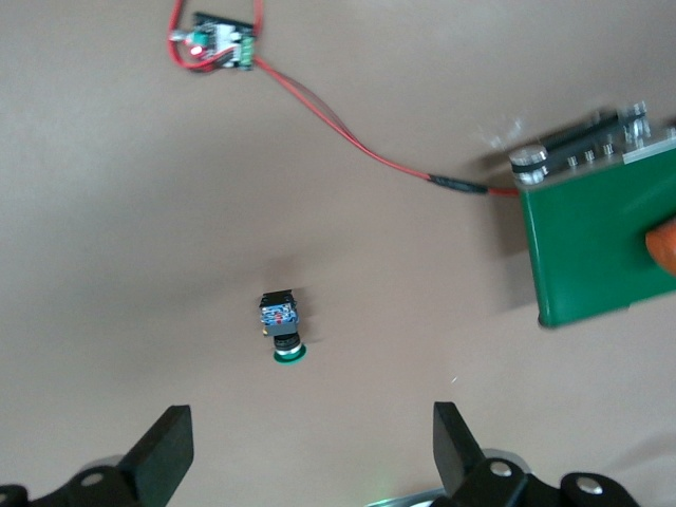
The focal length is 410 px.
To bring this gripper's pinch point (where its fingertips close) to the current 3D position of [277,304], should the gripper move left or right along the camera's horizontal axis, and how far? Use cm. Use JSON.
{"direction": "left", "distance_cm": 5.7}

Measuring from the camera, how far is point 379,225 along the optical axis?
41.9 centimetres

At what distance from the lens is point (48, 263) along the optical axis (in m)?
0.43

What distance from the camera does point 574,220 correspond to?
347mm

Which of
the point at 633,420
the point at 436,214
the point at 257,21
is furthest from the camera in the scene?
the point at 633,420

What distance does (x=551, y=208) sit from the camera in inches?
13.47

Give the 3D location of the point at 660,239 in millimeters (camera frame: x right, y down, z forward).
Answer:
(272, -16, 345)

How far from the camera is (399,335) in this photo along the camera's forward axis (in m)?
0.48

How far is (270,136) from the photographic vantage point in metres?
0.38

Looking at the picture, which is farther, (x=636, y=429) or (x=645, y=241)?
(x=636, y=429)

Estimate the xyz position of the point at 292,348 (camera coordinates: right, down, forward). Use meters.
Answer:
(-0.054, 0.099, 0.451)

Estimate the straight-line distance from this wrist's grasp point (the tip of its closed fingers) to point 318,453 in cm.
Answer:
46.3

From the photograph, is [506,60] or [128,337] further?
[128,337]

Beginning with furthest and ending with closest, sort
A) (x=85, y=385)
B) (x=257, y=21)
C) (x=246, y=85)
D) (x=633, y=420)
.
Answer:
(x=633, y=420)
(x=85, y=385)
(x=246, y=85)
(x=257, y=21)

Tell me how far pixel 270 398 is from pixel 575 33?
1.649 feet

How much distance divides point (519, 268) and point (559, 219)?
0.11m

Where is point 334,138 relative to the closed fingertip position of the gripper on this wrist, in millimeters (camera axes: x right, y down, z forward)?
(4, -172, 214)

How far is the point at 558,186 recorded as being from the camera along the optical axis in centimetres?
33.3

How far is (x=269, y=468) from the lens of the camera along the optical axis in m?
0.58

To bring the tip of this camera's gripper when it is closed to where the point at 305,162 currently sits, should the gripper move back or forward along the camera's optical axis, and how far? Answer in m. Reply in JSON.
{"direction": "forward", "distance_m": 0.223}

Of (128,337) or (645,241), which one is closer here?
(645,241)

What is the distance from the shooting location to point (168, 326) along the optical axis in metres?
0.47

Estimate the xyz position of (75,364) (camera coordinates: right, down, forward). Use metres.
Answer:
(-0.320, 0.129, 0.489)

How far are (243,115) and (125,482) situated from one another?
1.058ft

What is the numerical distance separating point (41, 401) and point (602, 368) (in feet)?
2.34

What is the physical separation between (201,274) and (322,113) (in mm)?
211

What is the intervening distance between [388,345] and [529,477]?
39.1cm
